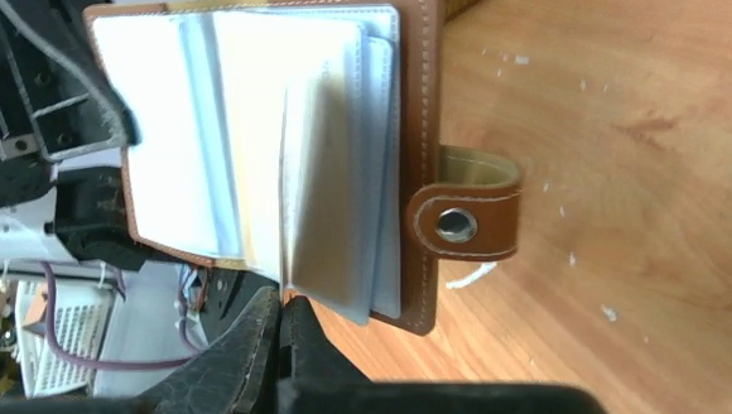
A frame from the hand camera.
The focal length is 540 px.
Q1. Order the surface at (224, 312) and the surface at (361, 4) by distance to the camera: which is closest?
(a) the surface at (224, 312)
(b) the surface at (361, 4)
A1. (b) the surface at (361, 4)

Q2. distance from camera to the surface at (595, 58)?
(a) 240 mm
(b) 102 mm
(c) 156 mm
A2. (a) 240 mm

Q3. How far into the scene is the surface at (385, 343), counting from the camera?
(a) 186 mm
(b) 315 mm
A3. (b) 315 mm

Q4. farther from camera: the surface at (4, 211) or the surface at (309, 379)?
(a) the surface at (4, 211)
(b) the surface at (309, 379)
A4. (a) the surface at (4, 211)

